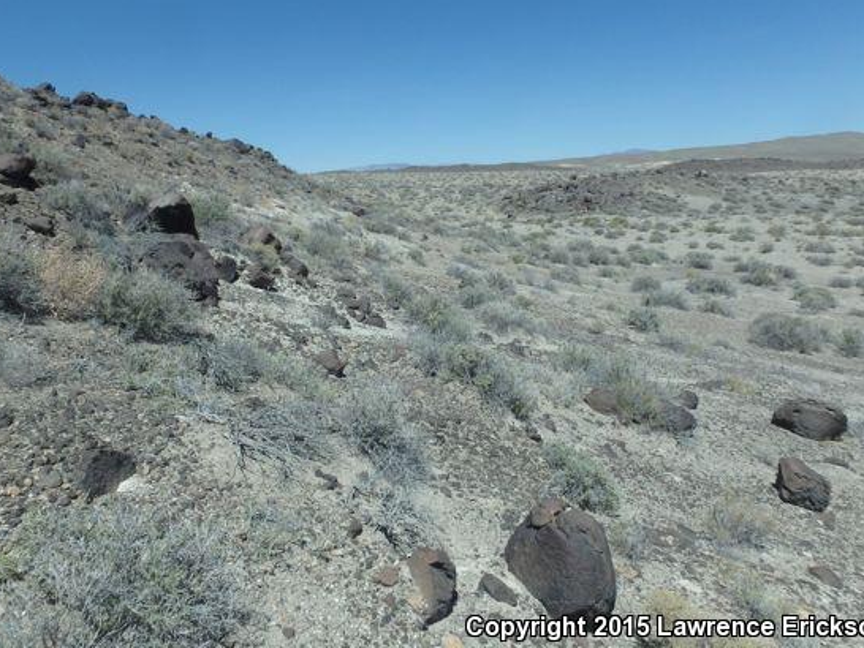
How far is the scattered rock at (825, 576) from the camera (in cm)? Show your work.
Opposite edges: (808, 566), (842, 587)
Actual size ≈ 31.8 cm
Apparent size = sqrt((842 - 808)^2 + (587 - 566)^2) = 40 px
Focal length ≈ 580 px
Depth = focal length * actual size / apparent size = 580 * 31.8 / 40 = 461.1 cm
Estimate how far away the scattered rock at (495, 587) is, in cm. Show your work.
Opposite edges: (480, 578), (517, 604)
Actual size ≈ 30.6 cm
Apparent size = sqrt((517 - 480)^2 + (604 - 578)^2) = 45 px
Depth = focal length * actual size / apparent size = 580 * 30.6 / 45 = 394.4 cm
